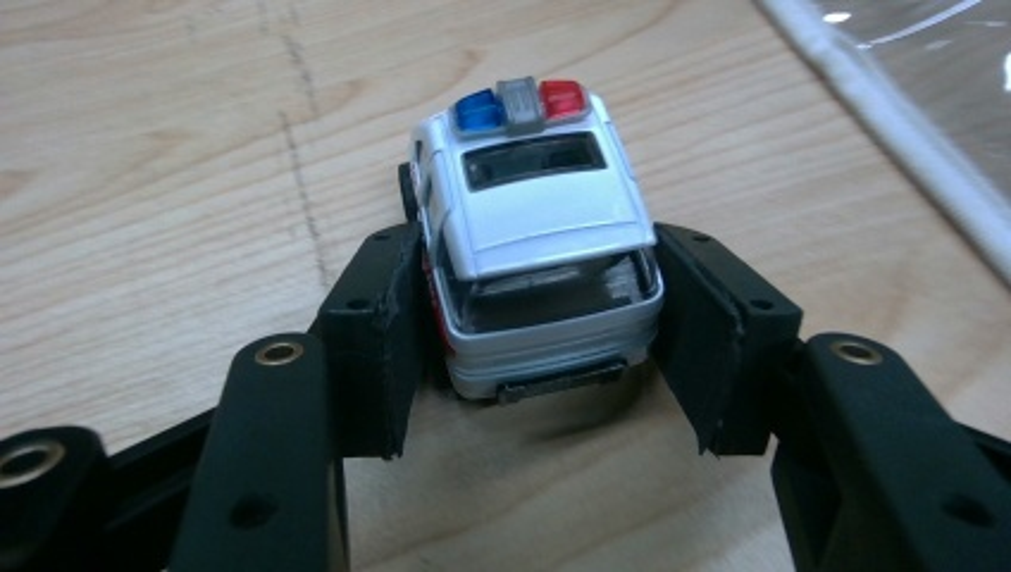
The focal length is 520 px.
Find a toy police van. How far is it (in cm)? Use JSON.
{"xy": [520, 196], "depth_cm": 8.5}
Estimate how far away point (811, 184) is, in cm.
12.5
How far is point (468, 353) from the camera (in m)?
0.08
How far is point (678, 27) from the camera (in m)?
0.15
